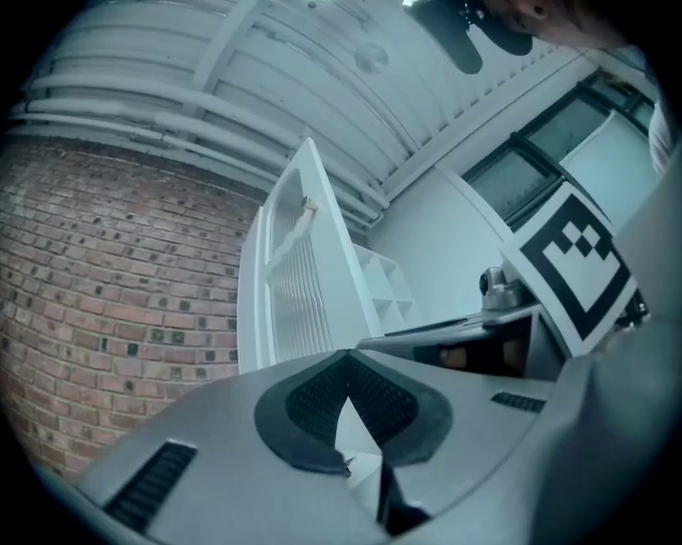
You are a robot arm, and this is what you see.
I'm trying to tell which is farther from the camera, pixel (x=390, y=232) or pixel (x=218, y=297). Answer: Between pixel (x=390, y=232) and pixel (x=218, y=297), the object deeper in the scene is pixel (x=390, y=232).
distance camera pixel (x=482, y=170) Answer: In this image, the depth of pixel (x=482, y=170) is roughly 123.1 cm.
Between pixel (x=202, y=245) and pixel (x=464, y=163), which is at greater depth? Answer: Ranking pixel (x=202, y=245) and pixel (x=464, y=163) by depth, the farther comes out as pixel (x=464, y=163).
